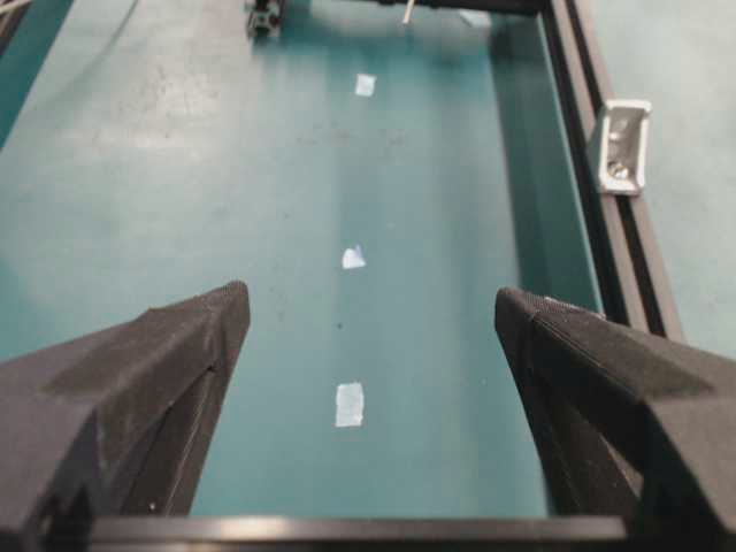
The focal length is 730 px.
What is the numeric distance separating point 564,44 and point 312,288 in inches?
7.48

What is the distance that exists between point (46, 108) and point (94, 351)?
0.965 feet

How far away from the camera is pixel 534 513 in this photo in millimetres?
253

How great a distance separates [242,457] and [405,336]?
0.267ft

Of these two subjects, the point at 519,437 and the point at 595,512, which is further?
the point at 519,437

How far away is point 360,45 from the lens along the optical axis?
423mm

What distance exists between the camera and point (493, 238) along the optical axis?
334 mm

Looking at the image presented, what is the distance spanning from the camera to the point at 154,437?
0.127 metres

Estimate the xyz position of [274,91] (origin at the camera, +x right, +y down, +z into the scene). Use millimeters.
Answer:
(-44, -96, 391)

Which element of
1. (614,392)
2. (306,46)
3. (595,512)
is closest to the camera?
(614,392)

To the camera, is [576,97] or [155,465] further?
[576,97]

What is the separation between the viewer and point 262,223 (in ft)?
1.083

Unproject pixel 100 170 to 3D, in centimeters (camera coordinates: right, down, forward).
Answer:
(-12.0, -4.7, 34.5)

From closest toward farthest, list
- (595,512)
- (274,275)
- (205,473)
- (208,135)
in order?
1. (595,512)
2. (205,473)
3. (274,275)
4. (208,135)

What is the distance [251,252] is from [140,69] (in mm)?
145

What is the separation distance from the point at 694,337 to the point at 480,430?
0.107m

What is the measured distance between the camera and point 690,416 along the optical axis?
3.56 inches

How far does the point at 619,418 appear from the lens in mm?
99

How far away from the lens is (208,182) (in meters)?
0.345

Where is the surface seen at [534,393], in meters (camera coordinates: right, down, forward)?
(0.034, 0.024, 0.141)

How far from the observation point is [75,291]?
300mm

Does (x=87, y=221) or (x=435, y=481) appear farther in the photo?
(x=87, y=221)

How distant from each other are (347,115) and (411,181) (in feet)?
0.186
